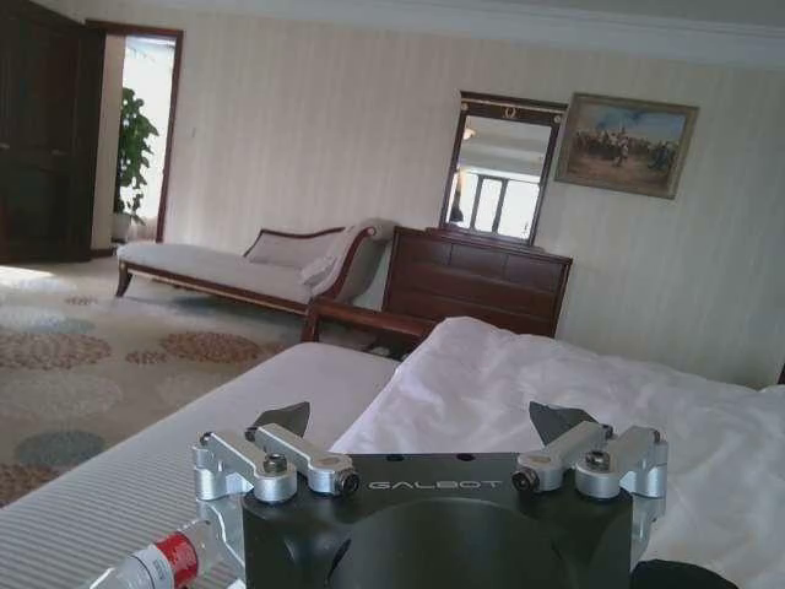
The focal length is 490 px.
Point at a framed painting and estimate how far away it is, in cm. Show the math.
Pixel: (622, 144)
Endpoints: (565, 133), (686, 154)
Apparent size = sqrt((686 - 565)^2 + (154 - 133)^2) = 123 px
Actual size: about 78.4 cm
Distance = focal length * actual size / apparent size = 490 * 78.4 / 123 = 312.3 cm
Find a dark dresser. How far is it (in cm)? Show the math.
Pixel: (445, 273)
Endpoints: (390, 266), (562, 296)
Apparent size = sqrt((562 - 390)^2 + (296 - 266)^2) = 175 px
Actual size: about 110.7 cm
Distance = focal length * actual size / apparent size = 490 * 110.7 / 175 = 310.0 cm
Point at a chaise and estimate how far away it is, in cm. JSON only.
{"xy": [287, 269], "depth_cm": 358.3}
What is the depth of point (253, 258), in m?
3.76
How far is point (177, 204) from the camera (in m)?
3.95
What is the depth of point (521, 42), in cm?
327.4
